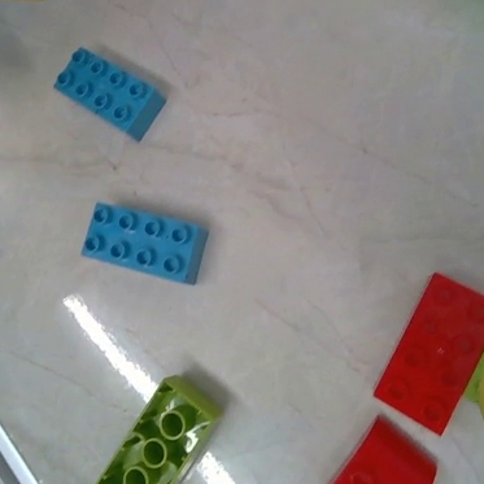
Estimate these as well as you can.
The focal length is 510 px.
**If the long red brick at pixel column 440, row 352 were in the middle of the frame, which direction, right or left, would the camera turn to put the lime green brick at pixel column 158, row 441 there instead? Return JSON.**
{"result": "left"}

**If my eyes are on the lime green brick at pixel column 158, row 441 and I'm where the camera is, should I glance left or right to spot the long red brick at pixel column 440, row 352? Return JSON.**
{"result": "right"}

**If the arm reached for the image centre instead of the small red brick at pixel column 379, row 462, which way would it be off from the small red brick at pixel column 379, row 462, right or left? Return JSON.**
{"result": "left"}

